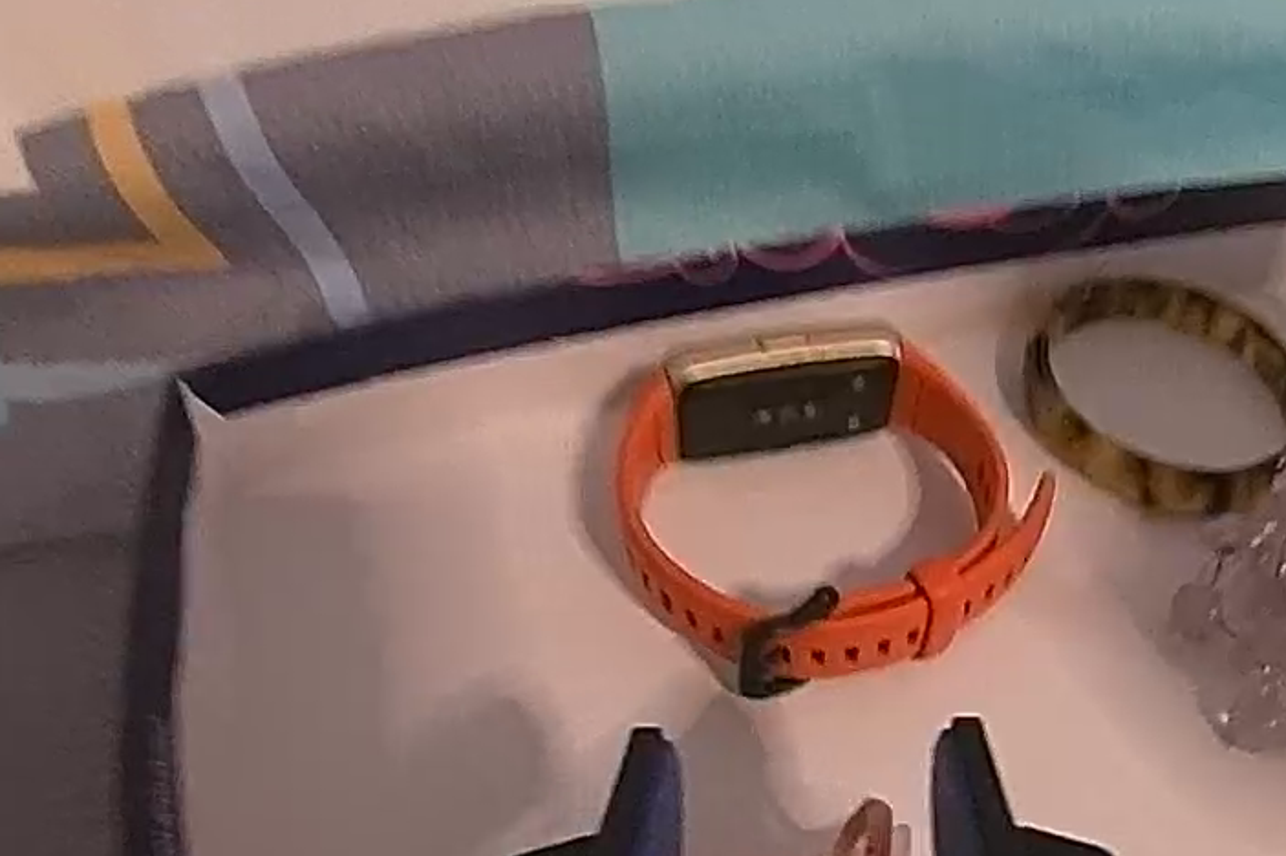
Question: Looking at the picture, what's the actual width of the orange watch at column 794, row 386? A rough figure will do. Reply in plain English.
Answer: The orange watch at column 794, row 386 measures 7 centimeters across.

